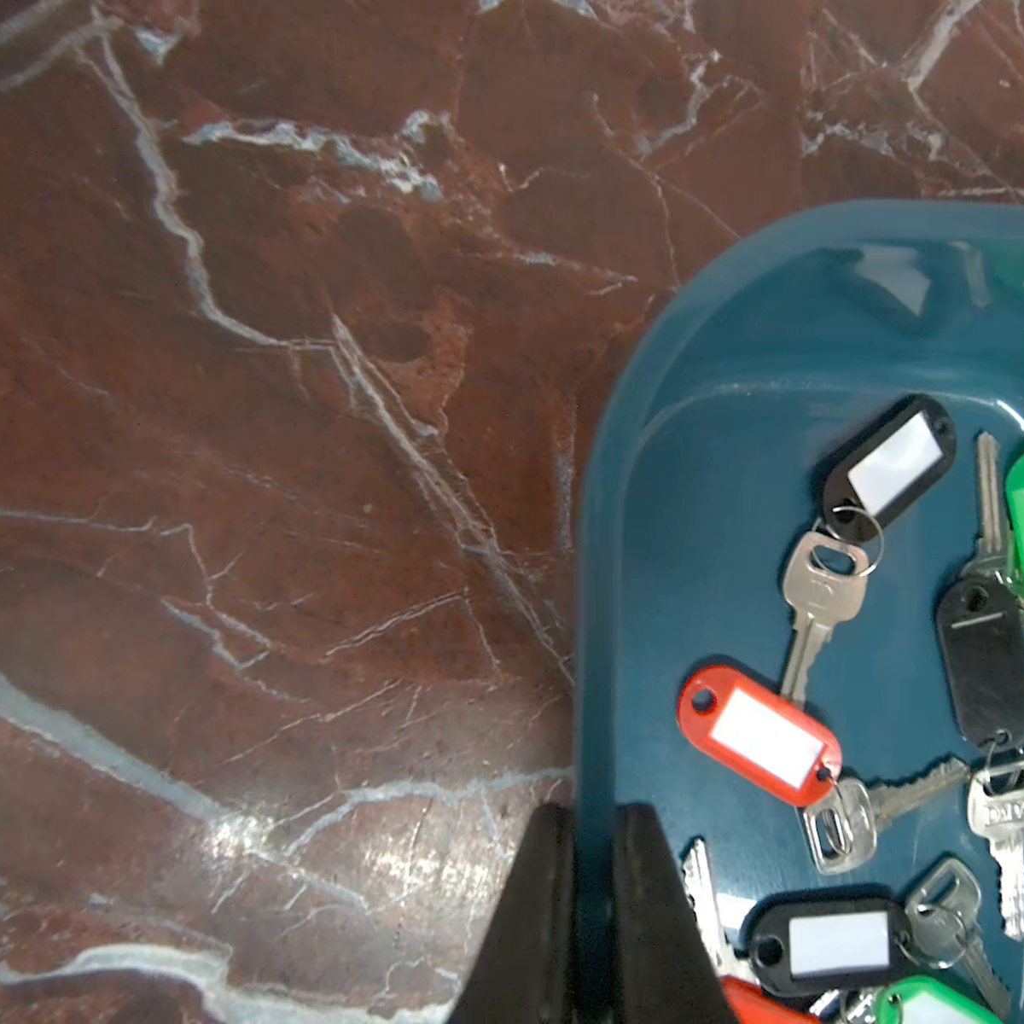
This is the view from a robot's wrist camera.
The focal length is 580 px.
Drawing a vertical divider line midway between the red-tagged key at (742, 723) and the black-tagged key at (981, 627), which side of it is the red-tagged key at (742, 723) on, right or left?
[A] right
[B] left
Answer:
B
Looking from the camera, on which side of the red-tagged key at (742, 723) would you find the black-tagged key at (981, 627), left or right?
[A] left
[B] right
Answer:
B
